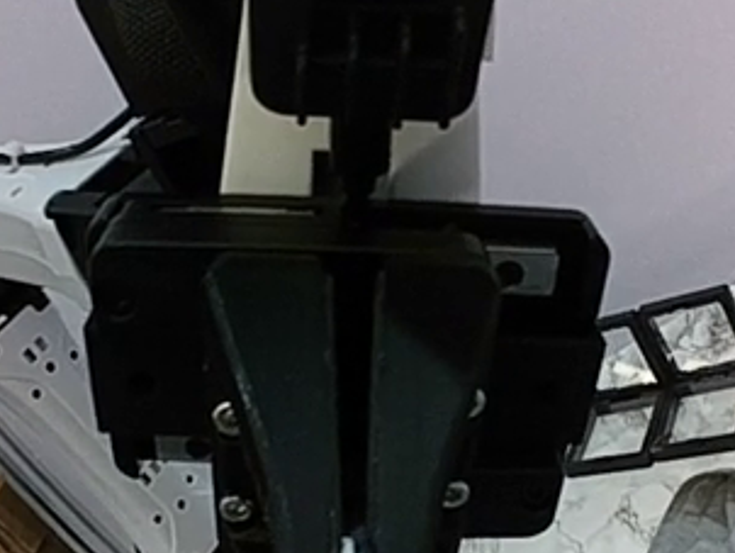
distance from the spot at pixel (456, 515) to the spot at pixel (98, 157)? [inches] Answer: 8.7 inches.
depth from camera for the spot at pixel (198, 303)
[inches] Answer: 5.7 inches.
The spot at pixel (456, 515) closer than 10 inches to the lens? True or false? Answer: True.
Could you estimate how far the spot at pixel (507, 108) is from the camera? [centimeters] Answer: 63.1 centimeters.
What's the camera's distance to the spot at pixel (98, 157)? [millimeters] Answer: 313 millimeters.
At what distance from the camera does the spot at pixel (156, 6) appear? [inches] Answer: 7.9 inches.
